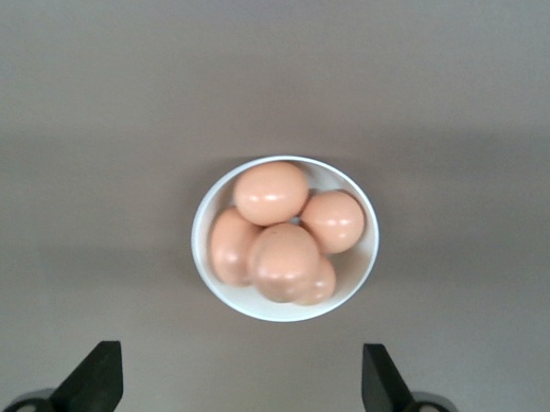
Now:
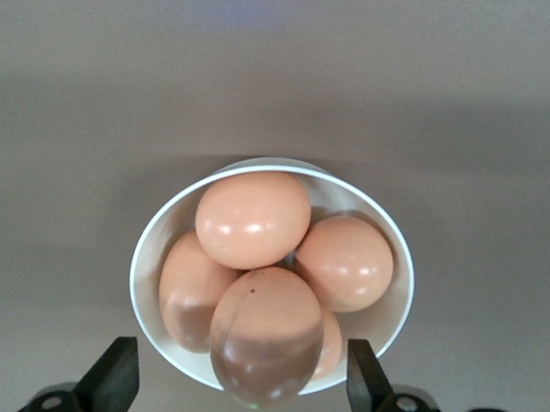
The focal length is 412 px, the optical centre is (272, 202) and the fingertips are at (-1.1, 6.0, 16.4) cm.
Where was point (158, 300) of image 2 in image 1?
[210, 253]
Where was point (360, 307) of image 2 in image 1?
[343, 249]
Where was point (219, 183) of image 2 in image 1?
[248, 171]
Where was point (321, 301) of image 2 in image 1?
[317, 242]
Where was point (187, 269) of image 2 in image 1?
[229, 230]
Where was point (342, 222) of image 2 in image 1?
[330, 194]
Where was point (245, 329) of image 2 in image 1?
[270, 255]
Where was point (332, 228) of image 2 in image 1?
[323, 197]
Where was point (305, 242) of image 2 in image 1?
[305, 208]
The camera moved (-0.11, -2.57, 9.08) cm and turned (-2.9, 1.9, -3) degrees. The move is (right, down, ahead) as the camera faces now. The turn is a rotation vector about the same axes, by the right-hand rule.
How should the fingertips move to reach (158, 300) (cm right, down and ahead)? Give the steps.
Same point in image 1: (210, 253)
Lens distortion: small
With the camera's turn undone = (210, 253) rotated by (2.9, -1.9, 3) degrees = (194, 229)
Parallax in y = 229 - 300 = -71 px
Pixels from centre = 229 - 202 = 27 px
Depth = (focal length · move down - pixels from centre · move ahead) / parallax = (412 · (-2.57) - 27 · 9.08) / (-71) = (-1058.84 - 245.16) / (-71) = -1304 / (-71) = 18.4 cm
Right of the camera = (x - centre x) · depth / focal length = (158 - 272) · 18.4 / 412 = -5.1 cm
Down from the camera = (y - centre y) · depth / focal length = (300 - 202) · 18.4 / 412 = 4.4 cm
Offset = (right, down, depth) - fingertips = (-5.1, 4.4, 18.4) - (-1.1, 6.0, 16.4) = (-4.0, -1.6, 2.0) cm
Between the fingers? no
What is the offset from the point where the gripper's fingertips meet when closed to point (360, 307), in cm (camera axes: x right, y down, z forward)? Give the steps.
Same point in image 1: (343, 249)
Lens distortion: small
With the camera's turn undone = (343, 249) rotated by (2.9, -1.9, 3) degrees = (327, 231)
Parallax in y = 231 - 307 = -76 px
Pixels from centre = 231 - 202 = 29 px
Depth = (focal length · move down - pixels from centre · move ahead) / parallax = (412 · (-2.57) - 29 · 9.08) / (-76) = (-1058.84 - 263.32) / (-76) = -1322.16 / (-76) = 17.4 cm
Right of the camera = (x - centre x) · depth / focal length = (360 - 272) · 17.4 / 412 = 3.7 cm
Down from the camera = (y - centre y) · depth / focal length = (307 - 202) · 17.4 / 412 = 4.4 cm
Offset = (right, down, depth) - fingertips = (3.7, 4.4, 17.4) - (-1.1, 6.0, 16.4) = (4.8, -1.6, 1.0) cm
Between the fingers? maybe
